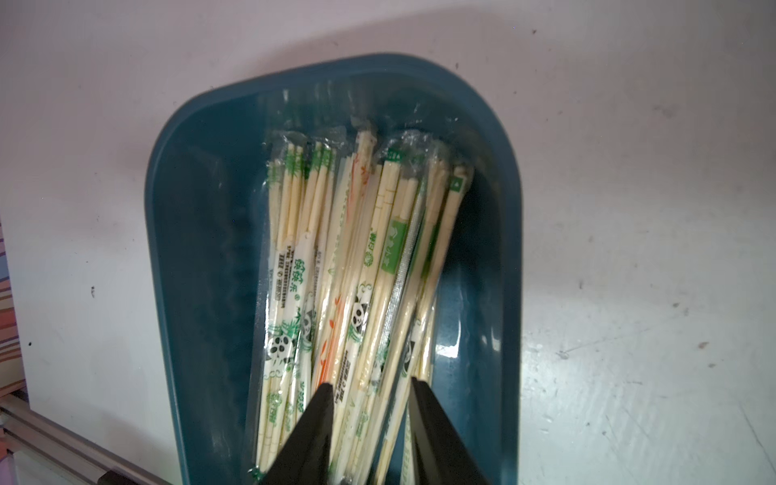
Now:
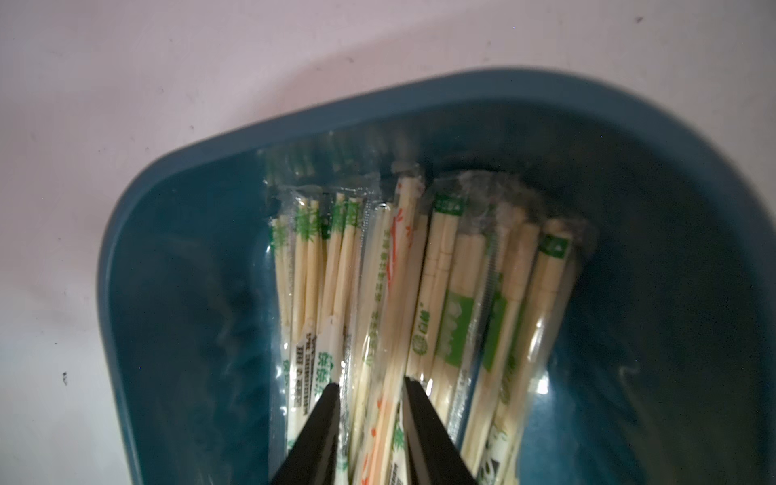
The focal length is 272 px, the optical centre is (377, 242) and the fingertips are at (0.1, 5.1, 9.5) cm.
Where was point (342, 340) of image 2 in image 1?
[313, 253]
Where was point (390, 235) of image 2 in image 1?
[351, 175]
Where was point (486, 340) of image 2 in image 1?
[412, 255]
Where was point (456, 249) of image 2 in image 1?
[397, 188]
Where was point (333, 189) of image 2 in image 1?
[313, 139]
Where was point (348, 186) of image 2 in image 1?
[324, 136]
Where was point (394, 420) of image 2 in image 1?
[348, 317]
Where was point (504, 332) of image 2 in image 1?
[422, 246]
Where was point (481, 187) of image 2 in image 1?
[415, 143]
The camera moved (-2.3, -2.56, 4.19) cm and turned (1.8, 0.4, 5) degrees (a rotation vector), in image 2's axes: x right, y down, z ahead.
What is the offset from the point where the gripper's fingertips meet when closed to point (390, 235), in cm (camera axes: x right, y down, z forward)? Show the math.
Same point in image 1: (351, 175)
Lens distortion: small, but non-square pixels can throw off triangulation
Depth ≈ 11.0 cm
Right of the camera = (x - centre x) × depth / focal length = (390 - 377) × 11.0 / 272 = 0.5 cm
Down from the camera = (y - centre y) × depth / focal length = (235 - 242) × 11.0 / 272 = -0.3 cm
From the fingertips = (right, down, depth) - fingertips = (0.5, -0.3, 11.0) - (0.1, 5.1, 9.5) = (0.4, -5.4, 1.5) cm
Between the fingers? no
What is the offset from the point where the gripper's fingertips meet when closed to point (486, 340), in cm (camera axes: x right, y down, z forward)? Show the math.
Same point in image 1: (412, 255)
Lens distortion: small
With the camera's turn undone = (412, 255) rotated by (-1.8, -0.4, -5) degrees = (412, 261)
Shift in y = 261 - 340 = -79 px
Pixels from centre = 261 - 242 = 19 px
Depth = (focal length × move down - pixels from centre × move ahead) / shift = (272 × (-2.56) - 19 × 4.19) / (-79) = (-696.32 - 79.61) / (-79) = -775.93 / (-79) = 9.8 cm
Right of the camera ≈ 3.9 cm
Down from the camera ≈ 3.3 cm
From the fingertips = (right, down, depth) - fingertips = (3.9, 3.3, 9.8) - (0.1, 5.1, 9.5) = (3.8, -1.8, 0.3) cm
Between the fingers? maybe
